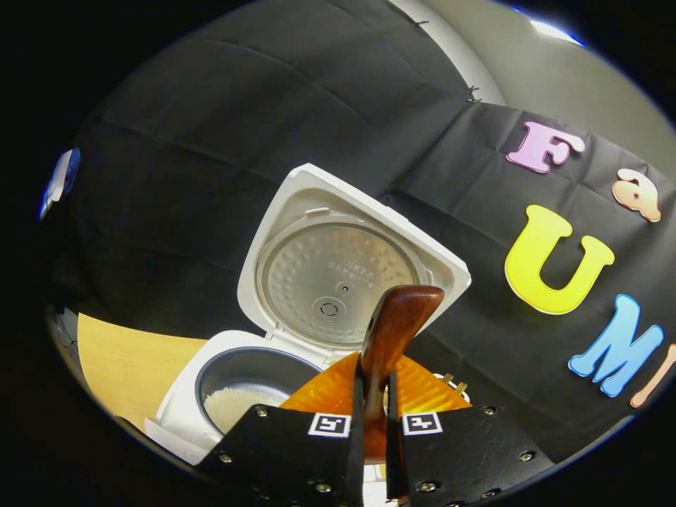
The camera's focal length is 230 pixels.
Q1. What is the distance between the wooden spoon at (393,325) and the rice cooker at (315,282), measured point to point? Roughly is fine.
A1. ~158 millimetres

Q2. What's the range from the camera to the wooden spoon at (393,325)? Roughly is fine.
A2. ~91 millimetres

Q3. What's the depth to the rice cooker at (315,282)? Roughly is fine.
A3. ~242 millimetres

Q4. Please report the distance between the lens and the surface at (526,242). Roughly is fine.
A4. ~502 millimetres

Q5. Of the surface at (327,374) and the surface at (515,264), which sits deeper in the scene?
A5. The surface at (515,264)

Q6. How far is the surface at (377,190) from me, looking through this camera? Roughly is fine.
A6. ~892 millimetres

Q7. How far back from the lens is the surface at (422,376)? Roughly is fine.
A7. ~96 millimetres

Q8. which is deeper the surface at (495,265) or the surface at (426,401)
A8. The surface at (495,265)

